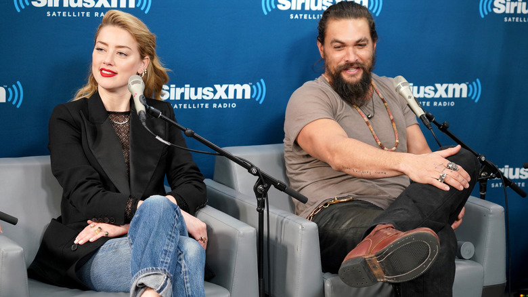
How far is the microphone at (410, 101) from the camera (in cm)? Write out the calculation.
Edge pixels: (392, 79), (431, 128)
Actual size across the view ≈ 24.3 cm
Apparent size = √((431 − 392)² + (128 − 79)²) = 63 px
Focal length ≈ 640 px
Depth = focal length × actual size ÷ apparent size = 640 × 24.3 ÷ 63 = 246.9 cm
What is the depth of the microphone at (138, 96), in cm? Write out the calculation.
Edge pixels: (140, 76), (143, 124)
Actual size across the view ≈ 16.4 cm
Apparent size = √((143 − 140)² + (124 − 76)²) = 48 px
Depth = focal length × actual size ÷ apparent size = 640 × 16.4 ÷ 48 = 218.7 cm
